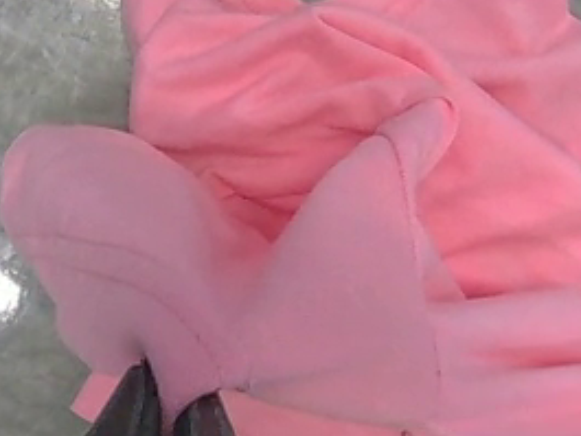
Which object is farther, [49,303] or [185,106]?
[49,303]

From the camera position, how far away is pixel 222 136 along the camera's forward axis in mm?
286

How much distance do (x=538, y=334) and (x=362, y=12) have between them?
0.423ft

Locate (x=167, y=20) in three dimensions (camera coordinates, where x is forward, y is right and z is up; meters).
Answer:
(0.289, -0.041, 0.065)

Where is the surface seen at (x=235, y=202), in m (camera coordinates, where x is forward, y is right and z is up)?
(0.294, -0.019, 0.005)

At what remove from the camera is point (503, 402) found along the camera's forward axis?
0.313m

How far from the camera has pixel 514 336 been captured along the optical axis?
1.016 feet

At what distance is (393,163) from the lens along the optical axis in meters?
0.259

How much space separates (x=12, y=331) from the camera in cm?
30.8

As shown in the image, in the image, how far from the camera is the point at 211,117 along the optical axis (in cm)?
28.5

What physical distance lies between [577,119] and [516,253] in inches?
2.05

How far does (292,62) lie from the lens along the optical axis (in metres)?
0.289

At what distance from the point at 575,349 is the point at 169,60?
180 mm

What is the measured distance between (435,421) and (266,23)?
149 millimetres

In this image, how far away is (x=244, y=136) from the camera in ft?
0.942
